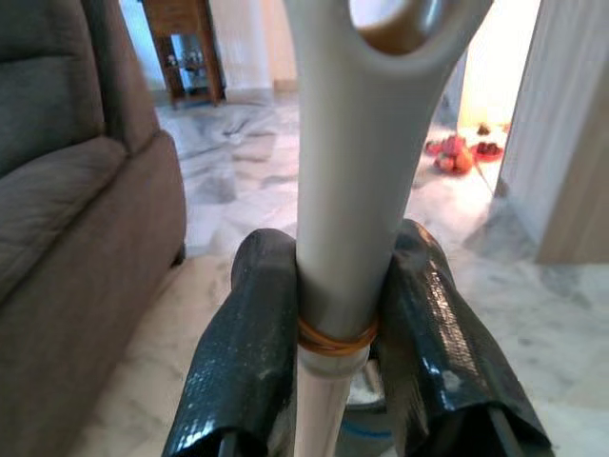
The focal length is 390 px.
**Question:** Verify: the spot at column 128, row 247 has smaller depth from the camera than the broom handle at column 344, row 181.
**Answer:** No

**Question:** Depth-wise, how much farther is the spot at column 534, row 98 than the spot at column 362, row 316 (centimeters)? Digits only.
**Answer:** 114.8

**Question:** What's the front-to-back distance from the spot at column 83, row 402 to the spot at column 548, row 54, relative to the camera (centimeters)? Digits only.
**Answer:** 32.4

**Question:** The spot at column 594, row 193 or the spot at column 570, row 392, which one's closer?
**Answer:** spot at column 570, row 392

